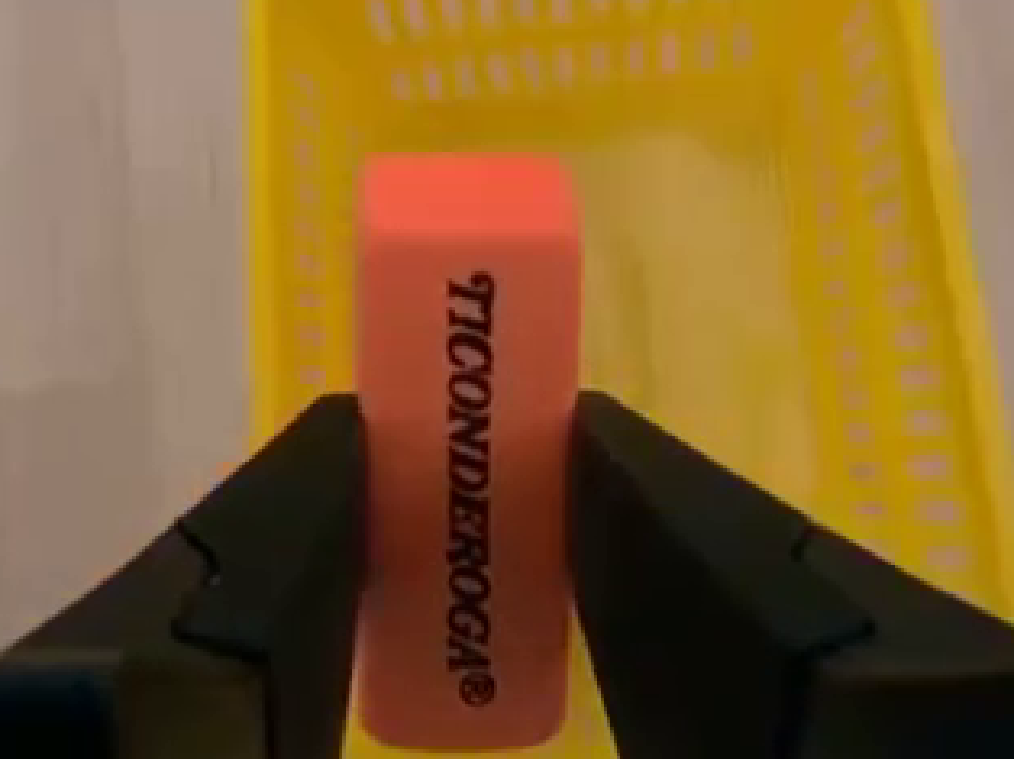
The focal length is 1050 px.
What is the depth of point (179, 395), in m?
0.23
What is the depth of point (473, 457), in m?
0.10
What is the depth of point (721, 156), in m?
0.22
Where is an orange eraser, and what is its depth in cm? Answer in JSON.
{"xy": [466, 224], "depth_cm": 9.2}
